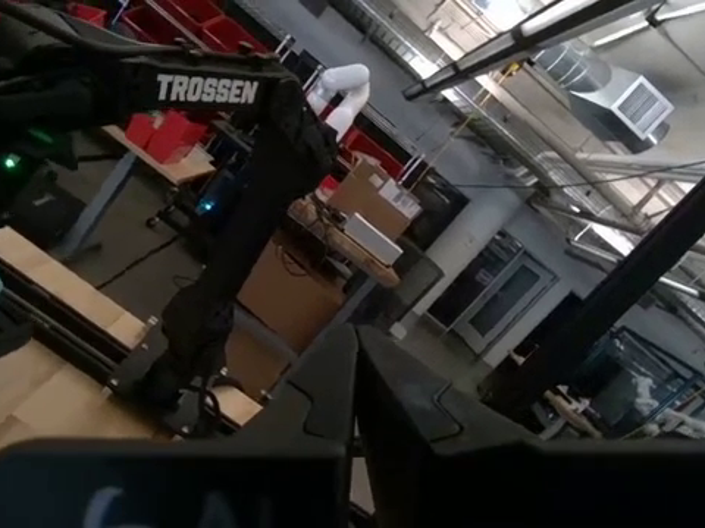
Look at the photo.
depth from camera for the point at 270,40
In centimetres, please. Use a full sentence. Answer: The point at 270,40 sits 467.0 cm from the camera.
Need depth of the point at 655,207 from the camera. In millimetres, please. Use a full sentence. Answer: The point at 655,207 is at a depth of 4841 mm.
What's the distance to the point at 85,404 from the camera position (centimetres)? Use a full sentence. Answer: From the viewpoint of this photo, the point at 85,404 is 53.7 cm away.
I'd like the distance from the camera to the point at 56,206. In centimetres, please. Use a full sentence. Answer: The z-distance from the camera to the point at 56,206 is 230.7 cm.
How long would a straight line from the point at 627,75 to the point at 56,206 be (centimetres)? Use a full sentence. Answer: The straight-line distance between the point at 627,75 and the point at 56,206 is 392.7 cm.
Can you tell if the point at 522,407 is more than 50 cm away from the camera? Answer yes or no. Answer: Yes.
